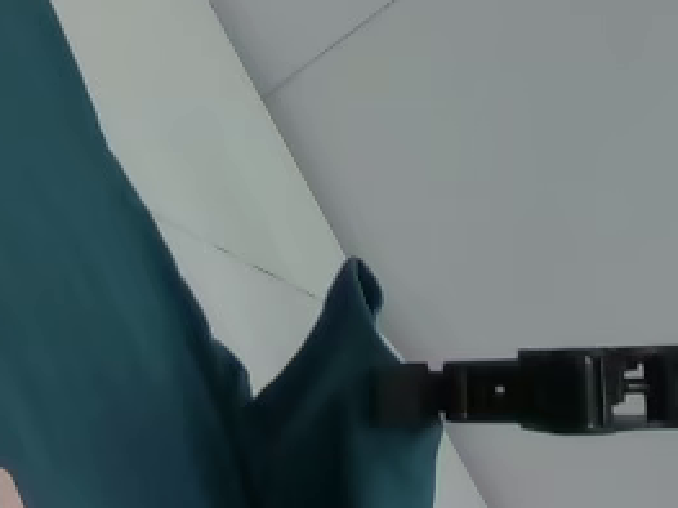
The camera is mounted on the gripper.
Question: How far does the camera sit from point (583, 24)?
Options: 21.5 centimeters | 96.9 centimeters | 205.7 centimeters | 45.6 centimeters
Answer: 96.9 centimeters

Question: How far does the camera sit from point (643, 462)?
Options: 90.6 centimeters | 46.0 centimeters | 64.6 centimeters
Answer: 90.6 centimeters

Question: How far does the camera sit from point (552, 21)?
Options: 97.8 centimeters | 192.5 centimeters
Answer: 97.8 centimeters

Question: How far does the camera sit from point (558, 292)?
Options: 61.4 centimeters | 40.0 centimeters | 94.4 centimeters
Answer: 94.4 centimeters

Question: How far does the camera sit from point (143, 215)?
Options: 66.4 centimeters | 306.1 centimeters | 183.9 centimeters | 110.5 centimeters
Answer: 66.4 centimeters

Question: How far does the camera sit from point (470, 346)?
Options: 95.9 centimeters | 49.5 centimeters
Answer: 95.9 centimeters

